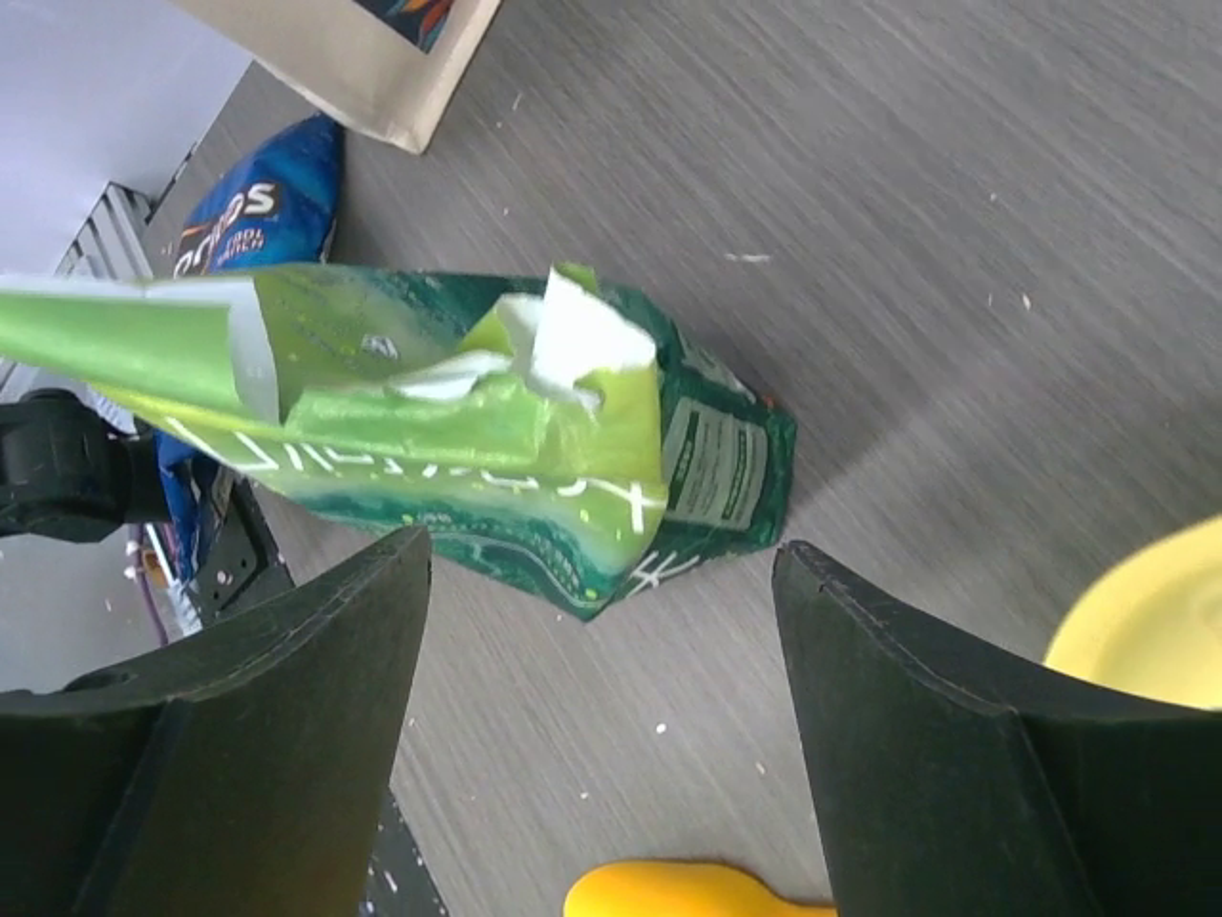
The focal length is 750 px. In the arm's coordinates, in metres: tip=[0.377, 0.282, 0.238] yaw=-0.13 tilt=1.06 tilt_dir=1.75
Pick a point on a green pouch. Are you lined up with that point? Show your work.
Green pouch: pixel (554, 373)
Going straight down, the gripper lands at: (834, 542)
Offset right in the picture ≈ -0.025 m
Offset up in the picture ≈ 0.042 m
Picture right, in the arm's axes = (cos(yaw), sin(yaw)) = (cos(-0.13), sin(-0.13)) = (0.992, -0.130)
Picture up, in the arm's axes = (-sin(yaw), cos(yaw)) = (0.130, 0.992)
Move = offset right × picture right + offset up × picture up = -0.025 × (0.992, -0.130) + 0.042 × (0.130, 0.992) = (-0.019, 0.045) m
New position = tip + move = (0.377, 0.282) + (-0.019, 0.045) = (0.358, 0.327) m
Distance to move = √((-0.019)² + 0.045²) = 0.049 m
Lined up (within 0.02 m)? 0.049 ≥ 0.02, so no
